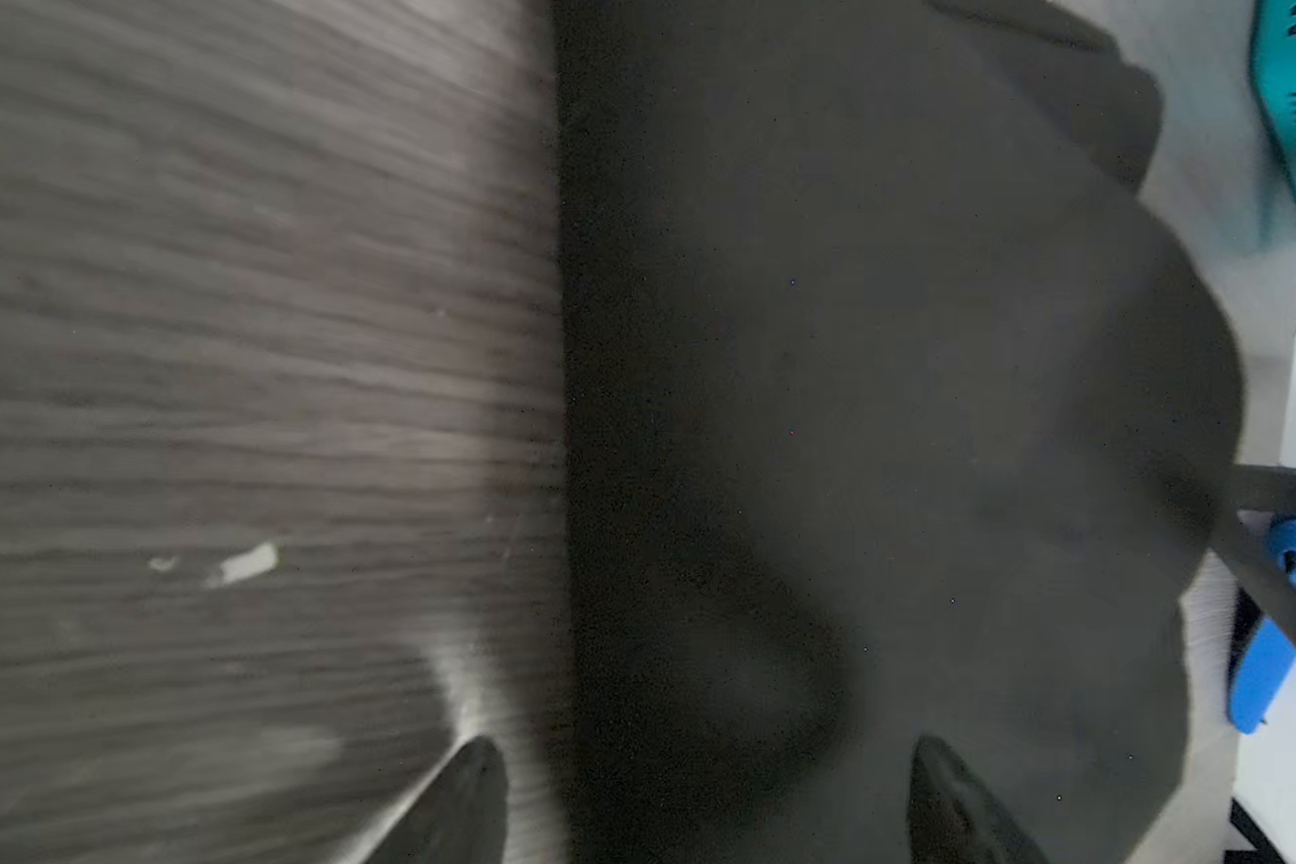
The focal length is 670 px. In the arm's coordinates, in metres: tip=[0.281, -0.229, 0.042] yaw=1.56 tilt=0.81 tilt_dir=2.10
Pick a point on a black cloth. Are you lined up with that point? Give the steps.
Black cloth: pixel (855, 296)
Where the gripper would land if it went straight down: (605, 722)
Error right in the picture ≈ 0.028 m
Error up in the picture ≈ 0.065 m
Picture right, in the arm's axes = (cos(yaw), sin(yaw)) = (cos(1.56), sin(1.56)) = (0.011, 1.000)
Picture up, in the arm's axes = (-sin(yaw), cos(yaw)) = (-1.000, 0.011)
Move = error right × picture right + error up × picture up = 0.028 × (0.011, 1.000) + 0.065 × (-1.000, 0.011) = (-0.065, 0.029) m
Goal = tip + move = (0.281, -0.229) + (-0.065, 0.029) = (0.216, -0.200) m
Distance to move = √((-0.065)² + 0.029²) = 0.071 m
Lined up (within 0.02 m)? 0.071 ≥ 0.02, so no
